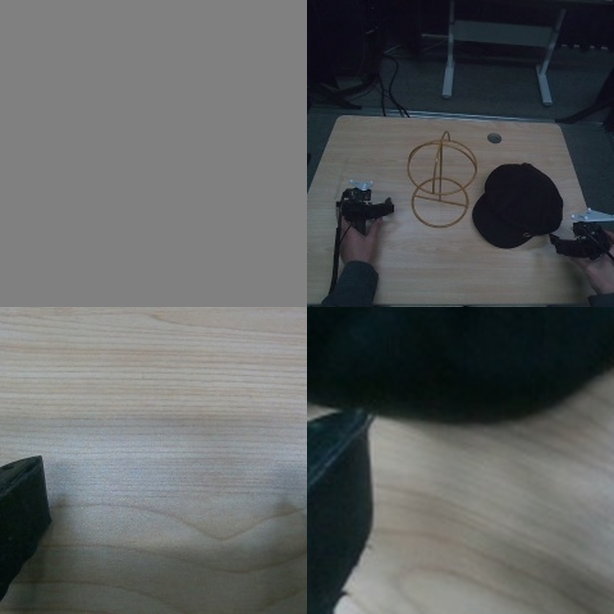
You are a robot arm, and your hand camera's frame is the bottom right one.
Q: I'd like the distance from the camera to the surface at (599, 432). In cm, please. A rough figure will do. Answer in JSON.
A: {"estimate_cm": 17}
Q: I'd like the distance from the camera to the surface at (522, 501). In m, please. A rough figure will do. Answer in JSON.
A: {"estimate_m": 0.16}
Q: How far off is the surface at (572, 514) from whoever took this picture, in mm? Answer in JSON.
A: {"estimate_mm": 160}
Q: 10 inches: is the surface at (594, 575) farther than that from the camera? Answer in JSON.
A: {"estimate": false}
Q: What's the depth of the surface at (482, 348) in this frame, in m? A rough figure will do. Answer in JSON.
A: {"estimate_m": 0.11}
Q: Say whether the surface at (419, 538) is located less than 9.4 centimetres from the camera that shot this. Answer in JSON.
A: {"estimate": false}
